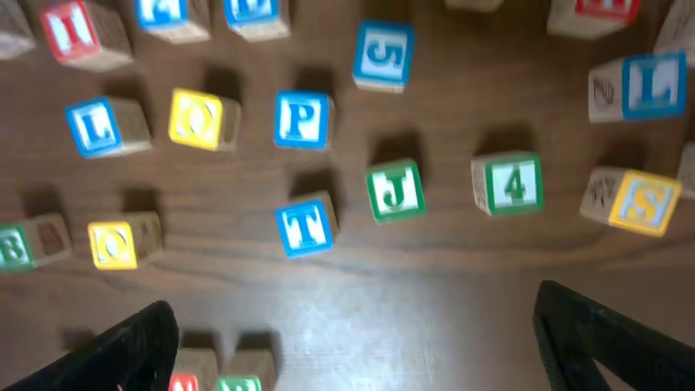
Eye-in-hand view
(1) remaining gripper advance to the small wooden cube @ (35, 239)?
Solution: 12.8 cm.
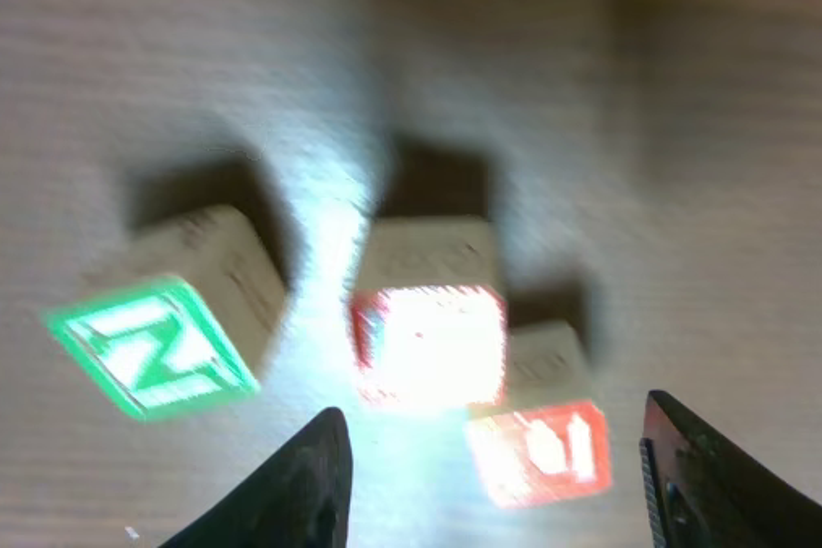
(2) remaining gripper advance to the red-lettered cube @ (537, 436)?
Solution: 2.0 cm.
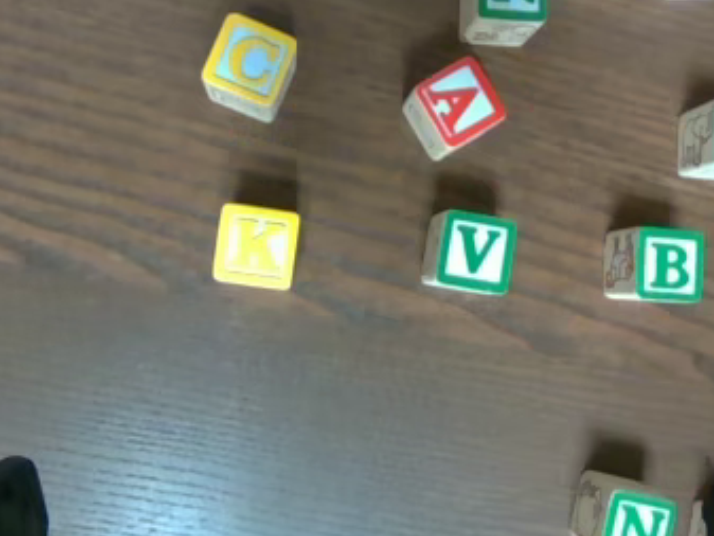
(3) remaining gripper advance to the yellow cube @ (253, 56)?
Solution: 20.4 cm.
